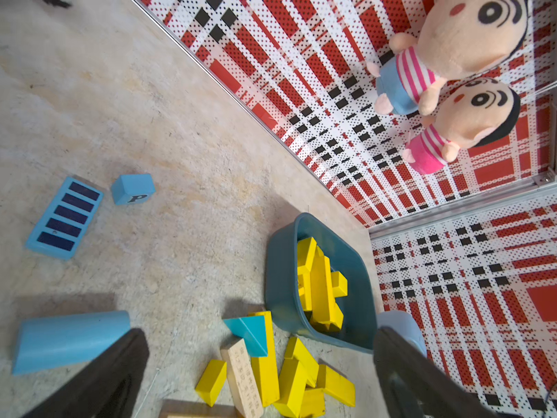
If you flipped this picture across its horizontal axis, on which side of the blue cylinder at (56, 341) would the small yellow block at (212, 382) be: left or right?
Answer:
right
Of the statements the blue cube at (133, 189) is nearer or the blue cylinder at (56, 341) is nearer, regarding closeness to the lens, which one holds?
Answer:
the blue cylinder is nearer
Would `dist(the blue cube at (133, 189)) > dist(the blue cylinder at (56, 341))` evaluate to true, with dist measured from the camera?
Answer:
yes
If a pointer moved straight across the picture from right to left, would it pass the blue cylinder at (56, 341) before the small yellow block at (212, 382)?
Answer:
no
